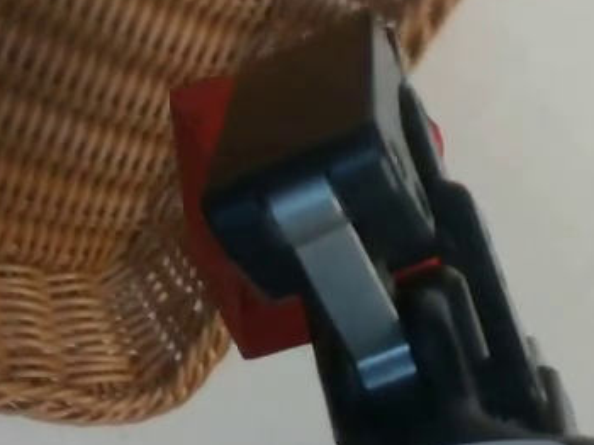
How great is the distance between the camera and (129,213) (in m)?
0.400

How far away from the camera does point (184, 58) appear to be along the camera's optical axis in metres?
0.367

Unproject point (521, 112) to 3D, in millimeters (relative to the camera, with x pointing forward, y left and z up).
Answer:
(444, -95, 46)

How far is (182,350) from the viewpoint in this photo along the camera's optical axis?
1.268 feet

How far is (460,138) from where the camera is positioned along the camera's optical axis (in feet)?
1.452

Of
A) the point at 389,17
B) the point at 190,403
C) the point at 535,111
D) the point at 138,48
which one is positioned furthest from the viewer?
the point at 190,403

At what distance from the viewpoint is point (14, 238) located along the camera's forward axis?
1.285ft

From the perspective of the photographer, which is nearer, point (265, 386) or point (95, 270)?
point (95, 270)

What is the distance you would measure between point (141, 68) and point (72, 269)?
0.090 metres

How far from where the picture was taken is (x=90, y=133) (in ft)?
1.223

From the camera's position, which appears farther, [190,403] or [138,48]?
[190,403]

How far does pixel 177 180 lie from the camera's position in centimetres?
39.4

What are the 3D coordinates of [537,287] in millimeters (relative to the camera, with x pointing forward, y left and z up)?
(516, -120, -33)

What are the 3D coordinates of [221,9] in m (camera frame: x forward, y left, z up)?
(0.361, 0.026, 0.072)

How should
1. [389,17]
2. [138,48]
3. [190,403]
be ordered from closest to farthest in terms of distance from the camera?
1. [389,17]
2. [138,48]
3. [190,403]

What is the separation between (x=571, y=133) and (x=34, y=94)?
9.13 inches

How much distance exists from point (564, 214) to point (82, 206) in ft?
0.749

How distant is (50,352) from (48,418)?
0.025 metres

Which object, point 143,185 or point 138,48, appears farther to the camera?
point 143,185

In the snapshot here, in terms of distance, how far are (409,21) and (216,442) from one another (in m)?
0.272

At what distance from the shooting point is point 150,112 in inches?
14.77

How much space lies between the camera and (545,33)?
1.385 feet
